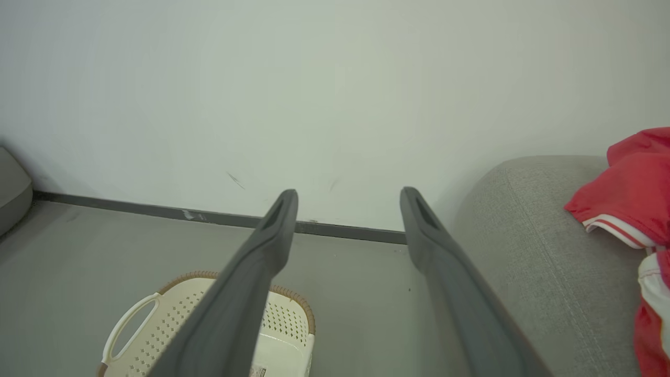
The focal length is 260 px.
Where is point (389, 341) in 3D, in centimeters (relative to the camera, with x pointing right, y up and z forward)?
(10.6, -29.5, 49.1)

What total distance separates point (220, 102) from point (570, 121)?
60.4 centimetres

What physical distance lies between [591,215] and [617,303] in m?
0.083

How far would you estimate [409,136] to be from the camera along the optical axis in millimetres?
466

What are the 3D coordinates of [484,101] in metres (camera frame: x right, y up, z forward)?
(0.236, 0.133, 0.402)

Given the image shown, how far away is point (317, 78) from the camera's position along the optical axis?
435 mm

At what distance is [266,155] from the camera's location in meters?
0.564

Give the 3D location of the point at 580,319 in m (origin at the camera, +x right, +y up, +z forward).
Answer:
(0.198, -0.107, 0.199)

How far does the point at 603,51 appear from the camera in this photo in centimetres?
32.7

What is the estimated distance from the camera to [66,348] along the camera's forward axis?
1.618 ft

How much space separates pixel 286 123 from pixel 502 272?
0.418m

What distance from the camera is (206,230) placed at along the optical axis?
0.737 metres

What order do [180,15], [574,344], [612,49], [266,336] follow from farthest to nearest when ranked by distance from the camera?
1. [266,336]
2. [180,15]
3. [612,49]
4. [574,344]

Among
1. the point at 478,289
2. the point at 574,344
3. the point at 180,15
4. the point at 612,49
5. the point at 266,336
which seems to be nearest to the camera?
the point at 478,289

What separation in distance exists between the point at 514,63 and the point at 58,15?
0.794 meters

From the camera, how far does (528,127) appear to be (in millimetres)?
411

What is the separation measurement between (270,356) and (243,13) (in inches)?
23.03

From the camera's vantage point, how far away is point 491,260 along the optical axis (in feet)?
1.061

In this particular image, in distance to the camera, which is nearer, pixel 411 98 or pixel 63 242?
pixel 411 98

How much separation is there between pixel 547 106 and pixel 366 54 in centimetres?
28.9

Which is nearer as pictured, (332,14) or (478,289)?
(478,289)

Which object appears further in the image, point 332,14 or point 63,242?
point 63,242

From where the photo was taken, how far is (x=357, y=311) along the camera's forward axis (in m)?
0.539
